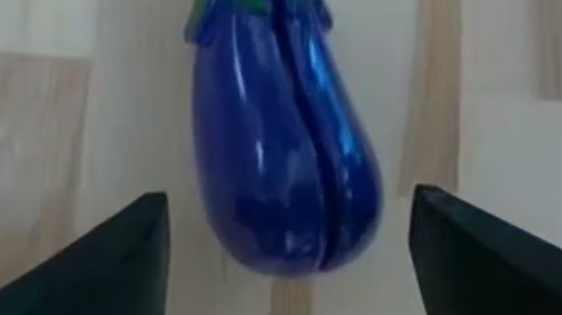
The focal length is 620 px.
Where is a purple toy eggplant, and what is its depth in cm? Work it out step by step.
Pixel: (289, 172)
Endpoints: (194, 116), (336, 70)
Size in pixels = sqrt((336 - 194)^2 + (116 - 70)^2) = 149 px
Physical size: about 2.8 cm
Distance from the camera = focal length * physical size / size in pixels = 620 * 2.8 / 149 = 11.7 cm
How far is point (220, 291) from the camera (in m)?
0.136
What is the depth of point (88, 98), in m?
0.138
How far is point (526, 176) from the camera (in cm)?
14.8
